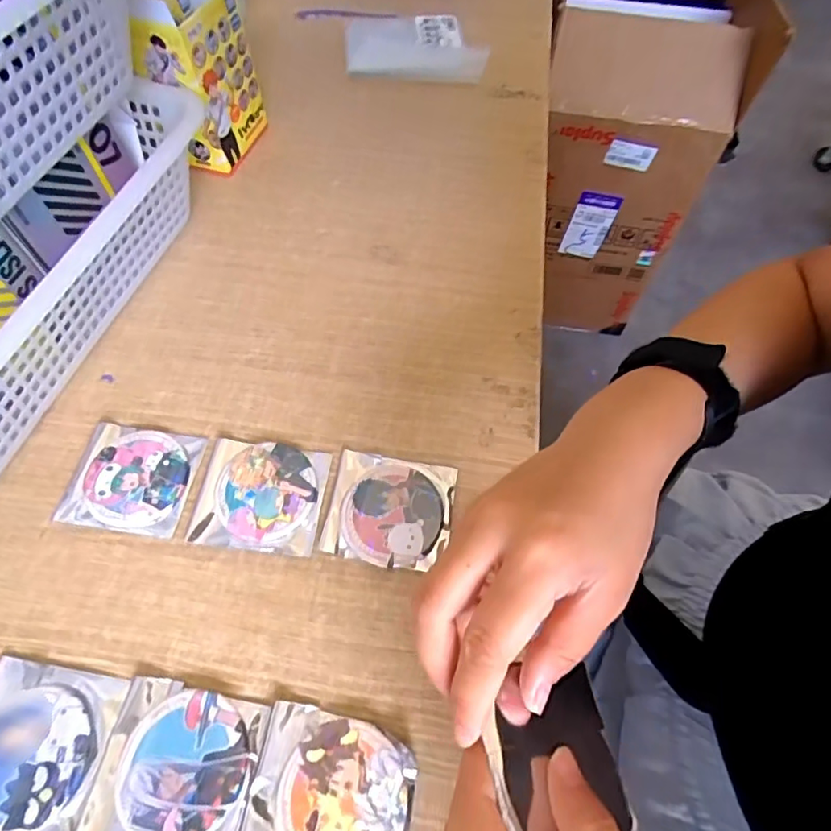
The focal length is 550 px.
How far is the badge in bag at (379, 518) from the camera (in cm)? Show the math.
Opposite edges: (330, 503), (450, 523)
True size ~ 7.8 cm
Size in pixels = sqrt((450 - 330)**2 + (523 - 503)**2) = 122 px
Depth = focal length * true size / size in pixels = 550 * 7.8 / 122 = 35.2 cm
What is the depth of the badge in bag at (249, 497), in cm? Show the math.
Opposite edges: (200, 488), (320, 514)
True size ~ 7.9 cm
Size in pixels = sqrt((320 - 200)**2 + (514 - 488)**2) = 123 px
Depth = focal length * true size / size in pixels = 550 * 7.9 / 123 = 35.3 cm
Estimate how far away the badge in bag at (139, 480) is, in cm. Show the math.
Opposite edges: (53, 520), (206, 440)
True size ~ 11.3 cm
Size in pixels = sqrt((206 - 53)**2 + (520 - 440)**2) = 173 px
Depth = focal length * true size / size in pixels = 550 * 11.3 / 173 = 35.9 cm
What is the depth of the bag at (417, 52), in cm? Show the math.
Opposite edges: (345, 43), (489, 51)
True size ~ 16.6 cm
Size in pixels = sqrt((489 - 345)**2 + (51 - 43)**2) = 144 px
Depth = focal length * true size / size in pixels = 550 * 16.6 / 144 = 63.4 cm
